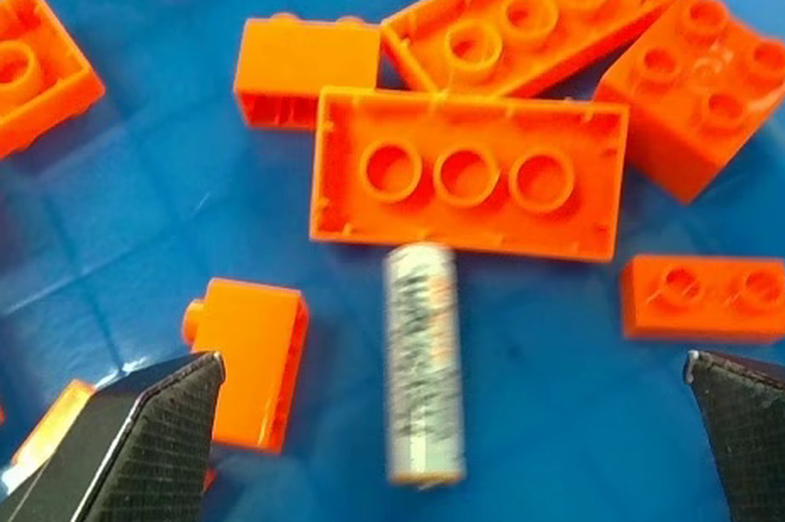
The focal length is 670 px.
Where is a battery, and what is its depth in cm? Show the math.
Position in the image: (421, 275)
Endpoints: (423, 243), (425, 485)
Span in pixels = √((425 - 423)² + (485 - 243)²) = 242 px
True span ≈ 4.6 cm
Depth = focal length × true span / span in pixels = 670 × 4.6 / 242 = 12.7 cm
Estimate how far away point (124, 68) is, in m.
0.160
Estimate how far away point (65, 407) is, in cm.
12.7
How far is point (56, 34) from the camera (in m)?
0.150
